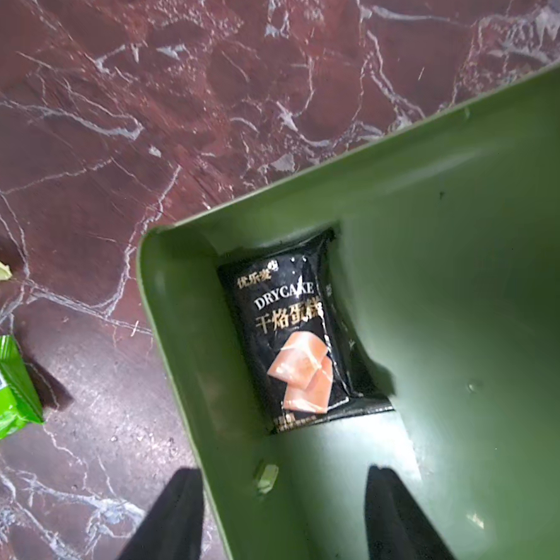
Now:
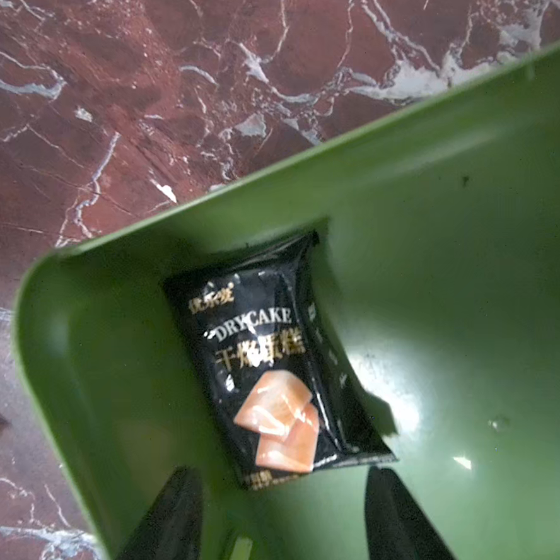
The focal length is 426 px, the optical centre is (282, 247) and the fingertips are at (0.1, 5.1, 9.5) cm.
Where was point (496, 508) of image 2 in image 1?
[474, 457]
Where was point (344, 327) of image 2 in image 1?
[352, 304]
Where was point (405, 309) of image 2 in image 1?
[399, 292]
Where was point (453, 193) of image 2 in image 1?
[433, 203]
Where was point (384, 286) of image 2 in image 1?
[383, 274]
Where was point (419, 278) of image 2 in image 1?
[409, 268]
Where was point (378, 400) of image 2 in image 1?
[378, 365]
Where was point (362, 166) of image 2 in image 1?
[364, 181]
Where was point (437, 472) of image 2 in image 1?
[426, 425]
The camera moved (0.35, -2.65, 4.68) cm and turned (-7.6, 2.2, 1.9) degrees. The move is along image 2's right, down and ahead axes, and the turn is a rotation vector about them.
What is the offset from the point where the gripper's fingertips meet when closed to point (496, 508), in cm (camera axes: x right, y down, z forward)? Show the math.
Match in image 1: (474, 457)
Lens distortion: small
Corrected for the turn = (474, 457) rotated by (7.6, -2.2, -1.9) degrees = (451, 382)
Parallax in y = 382 - 508 = -126 px
Pixels from centre = 382 - 247 = 135 px
Depth = (focal length × move down - pixels from centre × move ahead) / parallax = (426 × (-2.65) - 135 × 4.68) / (-126) = (-1128.9 - 631.8) / (-126) = -1760.7 / (-126) = 14.0 cm
Right of the camera ≈ 7.1 cm
Down from the camera ≈ 8.0 cm
Offset = (right, down, depth) - fingertips = (7.1, 8.0, 14.0) - (0.1, 5.1, 9.5) = (7.0, 2.9, 4.5) cm
If I closed now, would that point be between the fingertips? no
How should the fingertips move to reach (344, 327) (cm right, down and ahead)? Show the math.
Match in image 1: (352, 304)
Lens distortion: small
Corrected for the turn = (352, 304) rotated by (7.6, -2.2, -1.9) degrees = (336, 245)
Parallax in y = 245 - 327 = -82 px
Pixels from centre = 245 - 247 = -2 px
Depth = (focal length × move down - pixels from centre × move ahead) / parallax = (426 × (-2.65) - (-2) × 4.68) / (-82) = (-1128.9 - (-9.36)) / (-82) = -1119.54 / (-82) = 13.7 cm
Right of the camera ≈ 2.0 cm
Down from the camera ≈ 2.4 cm
Offset = (right, down, depth) - fingertips = (2.0, 2.4, 13.7) - (0.1, 5.1, 9.5) = (1.9, -2.7, 4.2) cm
If I closed now, would that point be between the fingertips? no
